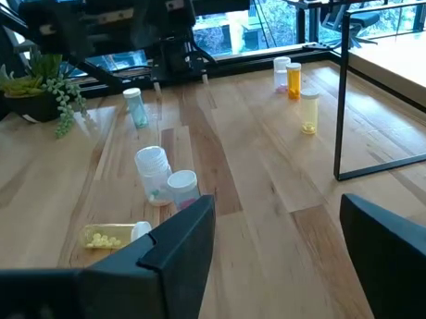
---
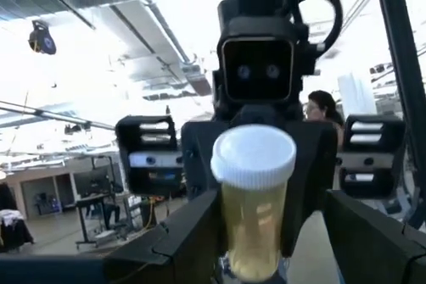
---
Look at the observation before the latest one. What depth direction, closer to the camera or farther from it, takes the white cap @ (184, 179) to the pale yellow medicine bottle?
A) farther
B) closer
A) farther
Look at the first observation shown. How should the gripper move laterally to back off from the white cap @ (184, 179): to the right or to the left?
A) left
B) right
B) right
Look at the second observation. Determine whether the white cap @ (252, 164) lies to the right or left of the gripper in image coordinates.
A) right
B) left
B) left
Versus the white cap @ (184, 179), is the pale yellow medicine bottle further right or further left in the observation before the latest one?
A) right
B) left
A) right
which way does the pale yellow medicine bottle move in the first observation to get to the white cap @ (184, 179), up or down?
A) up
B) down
B) down
